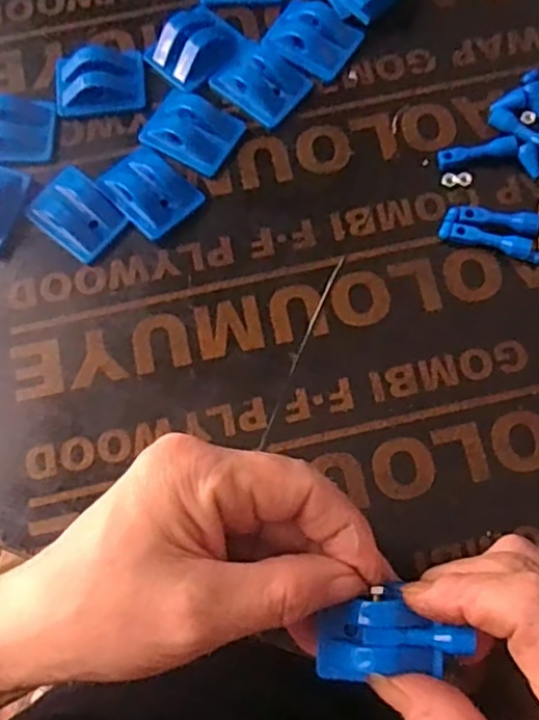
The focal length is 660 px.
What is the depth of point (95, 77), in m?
0.329
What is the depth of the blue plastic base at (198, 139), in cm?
32.6
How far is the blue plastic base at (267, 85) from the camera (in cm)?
33.3
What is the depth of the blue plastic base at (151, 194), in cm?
31.9
